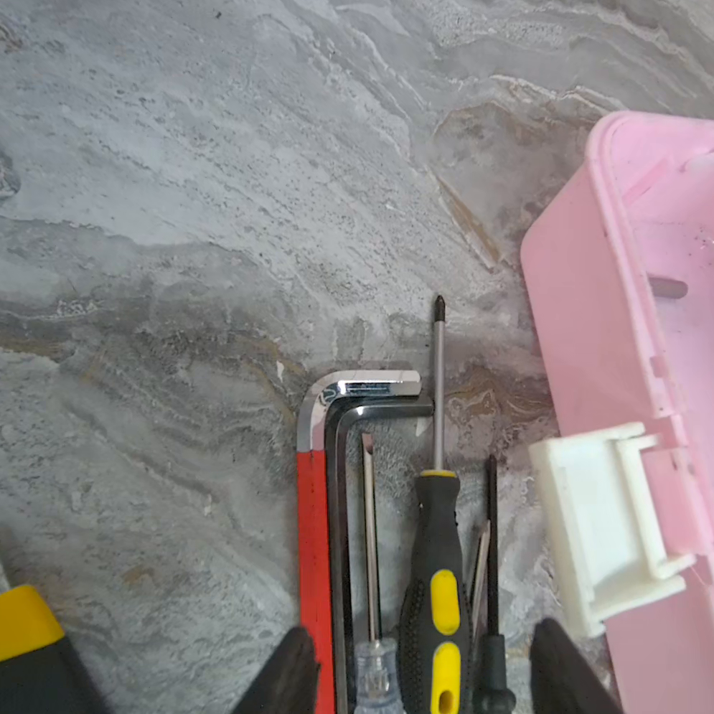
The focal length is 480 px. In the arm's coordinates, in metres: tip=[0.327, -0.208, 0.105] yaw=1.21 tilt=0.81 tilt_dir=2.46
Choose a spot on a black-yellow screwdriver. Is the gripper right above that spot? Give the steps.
Black-yellow screwdriver: pixel (438, 564)
Spot straight below the gripper: (338, 599)
Offset right in the picture ≈ 0.033 m
Offset up in the picture ≈ 0.010 m
Picture right, in the arm's axes = (cos(yaw), sin(yaw)) = (cos(1.21), sin(1.21)) = (0.353, 0.936)
Picture up, in the arm's axes = (-sin(yaw), cos(yaw)) = (-0.936, 0.353)
Move = offset right * picture right + offset up * picture up = 0.033 * (0.353, 0.936) + 0.010 * (-0.936, 0.353) = (0.002, 0.034) m
Goal = tip + move = (0.327, -0.208) + (0.002, 0.034) = (0.329, -0.174) m
Length of the move = sqrt(0.002^2 + 0.034^2) = 0.034 m
Lined up (within 0.02 m)? 0.034 >= 0.02, so no
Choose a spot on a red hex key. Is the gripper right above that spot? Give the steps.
Red hex key: pixel (311, 527)
Spot straight below the gripper: (338, 599)
Offset right in the picture ≈ -0.012 m
Offset up in the picture ≈ 0.022 m
Picture right, in the arm's axes = (cos(yaw), sin(yaw)) = (cos(1.21), sin(1.21)) = (0.353, 0.936)
Picture up, in the arm's axes = (-sin(yaw), cos(yaw)) = (-0.936, 0.353)
Move = offset right * picture right + offset up * picture up = -0.012 * (0.353, 0.936) + 0.022 * (-0.936, 0.353) = (-0.025, -0.003) m
Goal = tip + move = (0.327, -0.208) + (-0.025, -0.003) = (0.302, -0.211) m
Length of the move = sqrt((-0.025)^2 + (-0.003)^2) = 0.025 m
Lined up (within 0.02 m)? 0.025 >= 0.02, so no
